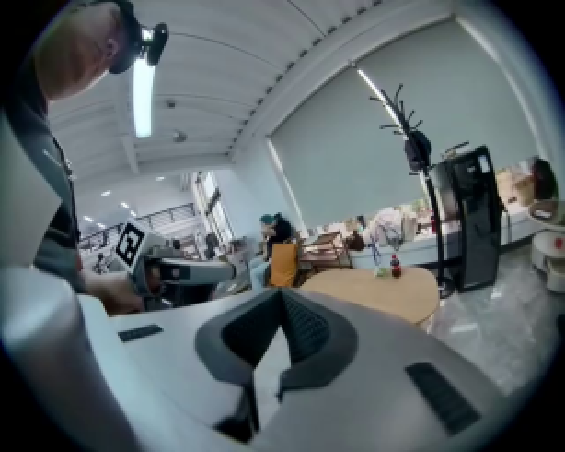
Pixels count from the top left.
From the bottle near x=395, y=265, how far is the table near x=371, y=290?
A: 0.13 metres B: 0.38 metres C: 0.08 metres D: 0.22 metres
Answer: D
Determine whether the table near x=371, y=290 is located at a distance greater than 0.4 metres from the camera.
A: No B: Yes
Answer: B
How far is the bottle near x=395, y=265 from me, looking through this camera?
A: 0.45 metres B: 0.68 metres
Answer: B
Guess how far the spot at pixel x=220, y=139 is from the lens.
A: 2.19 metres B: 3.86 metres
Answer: A
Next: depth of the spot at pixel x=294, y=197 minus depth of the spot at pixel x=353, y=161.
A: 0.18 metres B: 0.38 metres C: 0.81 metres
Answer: C
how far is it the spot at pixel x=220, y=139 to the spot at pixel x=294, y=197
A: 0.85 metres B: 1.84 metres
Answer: B
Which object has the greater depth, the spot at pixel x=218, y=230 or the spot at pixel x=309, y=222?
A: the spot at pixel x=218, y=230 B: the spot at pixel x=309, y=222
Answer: A
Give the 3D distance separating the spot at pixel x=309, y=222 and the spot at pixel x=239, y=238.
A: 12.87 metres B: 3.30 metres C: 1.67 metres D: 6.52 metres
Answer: C
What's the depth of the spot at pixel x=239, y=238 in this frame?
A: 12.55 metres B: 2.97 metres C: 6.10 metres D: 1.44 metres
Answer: B
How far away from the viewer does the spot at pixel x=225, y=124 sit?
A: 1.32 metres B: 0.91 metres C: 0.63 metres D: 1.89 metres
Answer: D
